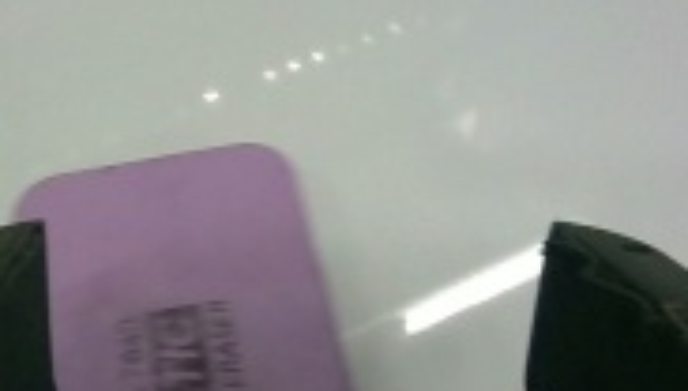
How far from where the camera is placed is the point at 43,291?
0.090m

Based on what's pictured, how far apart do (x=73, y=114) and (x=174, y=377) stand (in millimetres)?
94

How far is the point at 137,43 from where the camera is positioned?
204 mm

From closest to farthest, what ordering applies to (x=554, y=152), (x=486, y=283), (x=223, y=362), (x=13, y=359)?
(x=13, y=359)
(x=223, y=362)
(x=486, y=283)
(x=554, y=152)

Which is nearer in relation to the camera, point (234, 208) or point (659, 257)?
point (659, 257)

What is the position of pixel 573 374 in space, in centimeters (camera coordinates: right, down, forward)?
(2.5, 2.0, 9.6)

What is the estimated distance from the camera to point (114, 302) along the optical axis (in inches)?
4.78

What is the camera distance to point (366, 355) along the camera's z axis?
6.13 inches

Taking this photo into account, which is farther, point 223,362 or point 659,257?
point 223,362

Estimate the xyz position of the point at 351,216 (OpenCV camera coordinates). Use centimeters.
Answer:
(0.1, 0.5, 17.5)

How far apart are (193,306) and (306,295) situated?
0.018 metres

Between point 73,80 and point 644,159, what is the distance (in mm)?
132

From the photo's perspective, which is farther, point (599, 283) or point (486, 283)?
point (486, 283)

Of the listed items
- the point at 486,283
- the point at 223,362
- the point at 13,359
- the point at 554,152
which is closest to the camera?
the point at 13,359

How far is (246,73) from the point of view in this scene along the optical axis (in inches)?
7.83

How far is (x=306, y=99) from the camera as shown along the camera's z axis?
0.195 meters

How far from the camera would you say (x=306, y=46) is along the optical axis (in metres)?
0.205

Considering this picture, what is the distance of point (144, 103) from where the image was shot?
0.192m

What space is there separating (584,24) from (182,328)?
0.137m

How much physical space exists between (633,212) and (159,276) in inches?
4.03

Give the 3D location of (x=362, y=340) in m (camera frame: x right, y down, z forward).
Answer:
(0.003, 0.028, 0.158)

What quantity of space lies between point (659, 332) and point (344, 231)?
3.80 inches

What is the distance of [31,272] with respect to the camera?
0.086m
